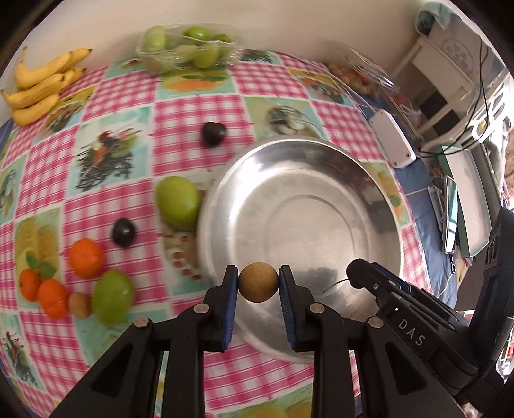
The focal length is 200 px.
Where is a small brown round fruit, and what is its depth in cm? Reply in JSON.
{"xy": [258, 281], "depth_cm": 10.6}
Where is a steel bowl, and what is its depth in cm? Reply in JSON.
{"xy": [379, 193], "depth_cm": 21.6}
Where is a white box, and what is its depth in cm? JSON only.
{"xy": [392, 141], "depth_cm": 28.2}
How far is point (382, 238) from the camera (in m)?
0.216
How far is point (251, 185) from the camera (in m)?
0.200
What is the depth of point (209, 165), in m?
0.203
